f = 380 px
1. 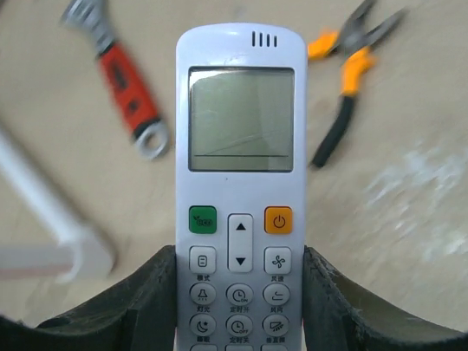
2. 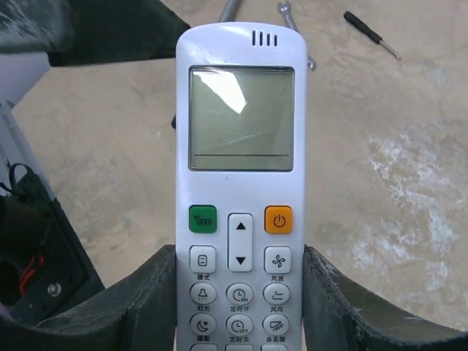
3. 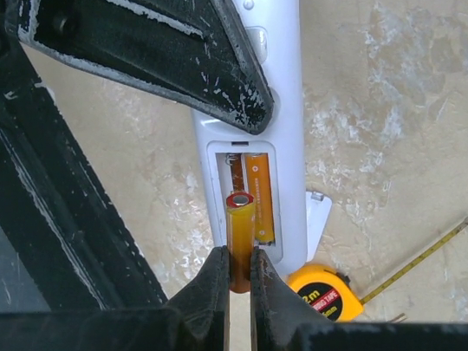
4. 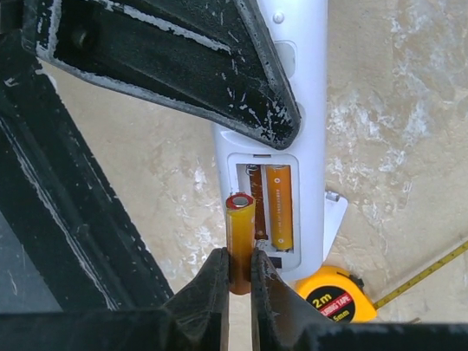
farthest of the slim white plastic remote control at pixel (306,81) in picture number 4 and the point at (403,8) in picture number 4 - the point at (403,8) in picture number 4
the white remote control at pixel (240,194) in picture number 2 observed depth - 5.1 inches
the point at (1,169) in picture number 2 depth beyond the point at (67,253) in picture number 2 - 5.5 inches
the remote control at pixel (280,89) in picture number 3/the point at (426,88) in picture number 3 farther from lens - the point at (426,88) in picture number 3
